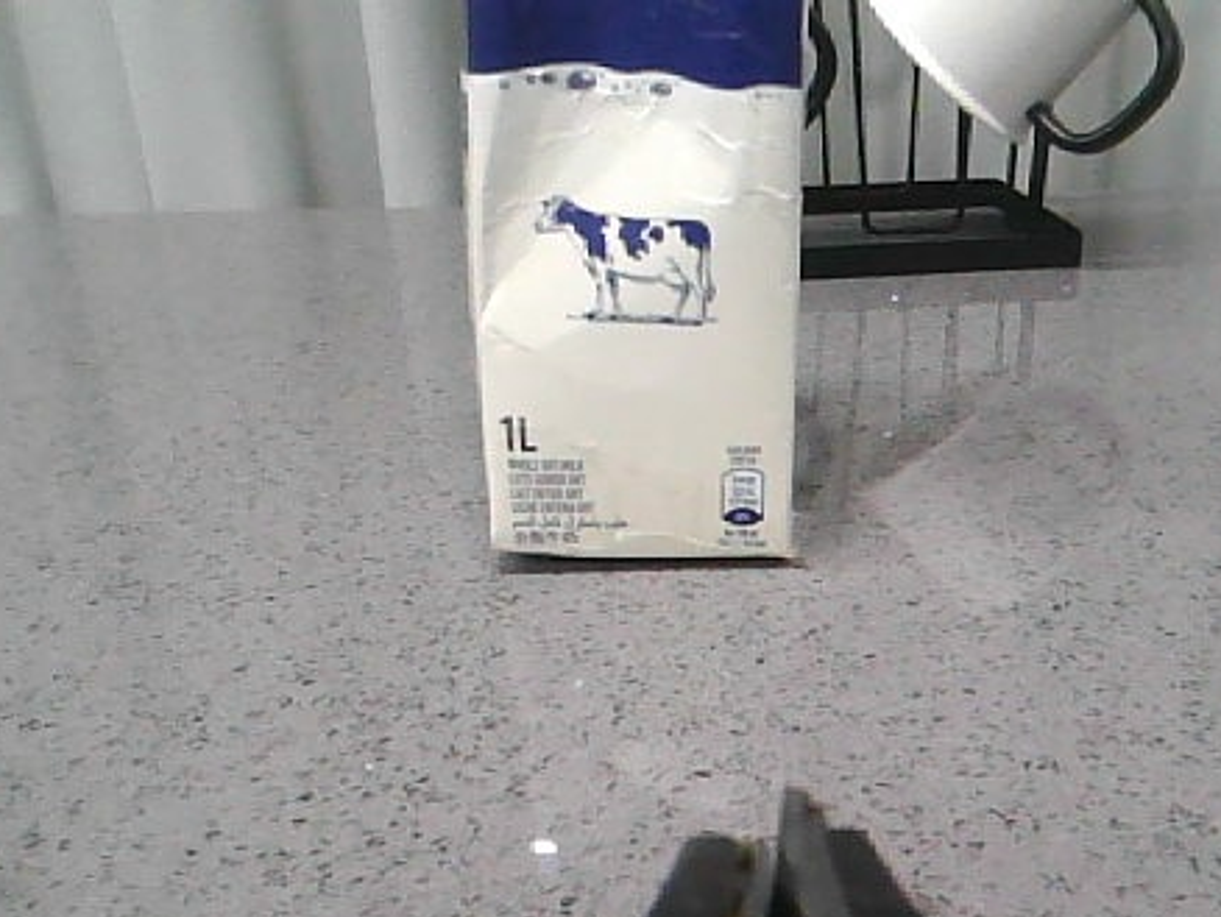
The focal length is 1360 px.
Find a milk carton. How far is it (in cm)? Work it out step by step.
Location: (631, 124)
Edges: (472, 278), (795, 278)
Apparent size = 795 − 472 = 323 px
True size ≈ 7.1 cm
Distance = focal length × true size ÷ apparent size = 1360 × 7.1 ÷ 323 = 29.9 cm
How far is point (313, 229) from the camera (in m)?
0.674
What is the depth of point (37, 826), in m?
0.243
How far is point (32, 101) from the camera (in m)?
0.696
